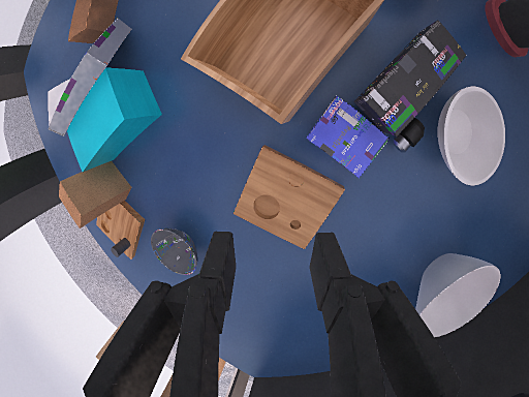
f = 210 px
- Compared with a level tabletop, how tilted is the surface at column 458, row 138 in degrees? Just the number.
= 0
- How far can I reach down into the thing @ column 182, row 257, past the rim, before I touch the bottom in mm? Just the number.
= 30
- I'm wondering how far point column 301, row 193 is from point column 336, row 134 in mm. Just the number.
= 73
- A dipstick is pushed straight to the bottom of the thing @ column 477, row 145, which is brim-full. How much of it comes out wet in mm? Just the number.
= 40
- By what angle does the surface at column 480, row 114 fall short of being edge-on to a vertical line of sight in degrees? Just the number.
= 32
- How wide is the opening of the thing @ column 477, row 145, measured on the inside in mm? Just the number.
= 93
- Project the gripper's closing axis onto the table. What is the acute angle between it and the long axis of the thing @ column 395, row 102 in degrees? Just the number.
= 51
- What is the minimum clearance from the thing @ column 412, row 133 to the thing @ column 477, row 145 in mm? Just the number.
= 15
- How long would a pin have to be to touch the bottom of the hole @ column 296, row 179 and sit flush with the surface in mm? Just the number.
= 3
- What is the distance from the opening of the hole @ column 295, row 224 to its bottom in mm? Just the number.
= 7
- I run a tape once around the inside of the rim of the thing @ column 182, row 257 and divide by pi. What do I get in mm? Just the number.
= 79
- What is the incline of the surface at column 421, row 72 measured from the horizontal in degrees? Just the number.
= 0
